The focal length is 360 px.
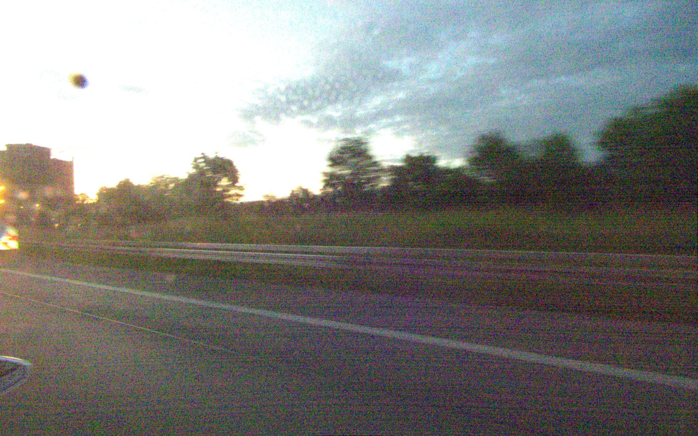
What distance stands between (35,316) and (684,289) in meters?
10.7

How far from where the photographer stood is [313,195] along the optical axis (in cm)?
7057

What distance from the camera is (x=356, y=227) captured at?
15.5 m

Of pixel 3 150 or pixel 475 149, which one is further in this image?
pixel 3 150

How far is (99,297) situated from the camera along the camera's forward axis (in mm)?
7856

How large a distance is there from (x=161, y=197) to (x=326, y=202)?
28.8 m

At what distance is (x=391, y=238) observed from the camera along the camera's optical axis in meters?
13.0

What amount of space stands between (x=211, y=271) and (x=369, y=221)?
22.8 feet

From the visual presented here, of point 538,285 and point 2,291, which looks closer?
point 538,285

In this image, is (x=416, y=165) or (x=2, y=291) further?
(x=416, y=165)

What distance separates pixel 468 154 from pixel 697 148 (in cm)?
1913

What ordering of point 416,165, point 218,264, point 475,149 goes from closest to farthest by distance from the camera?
point 218,264 < point 475,149 < point 416,165

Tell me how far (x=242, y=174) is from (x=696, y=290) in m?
55.5

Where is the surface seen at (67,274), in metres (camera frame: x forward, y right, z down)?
(11.73, -9.26, 1.58)

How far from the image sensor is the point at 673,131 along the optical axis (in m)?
27.6

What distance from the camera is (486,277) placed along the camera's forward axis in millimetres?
7247

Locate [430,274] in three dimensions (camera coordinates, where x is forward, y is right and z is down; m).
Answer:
(8.10, 1.84, 1.09)

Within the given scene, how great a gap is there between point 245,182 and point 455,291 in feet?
160

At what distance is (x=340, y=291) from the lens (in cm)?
846

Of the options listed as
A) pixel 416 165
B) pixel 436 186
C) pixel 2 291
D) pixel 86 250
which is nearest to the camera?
pixel 2 291

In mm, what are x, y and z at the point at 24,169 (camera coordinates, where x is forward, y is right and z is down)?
(63609, -57825, -9520)

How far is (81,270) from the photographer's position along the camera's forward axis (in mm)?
12679

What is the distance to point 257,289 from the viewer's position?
8865 mm
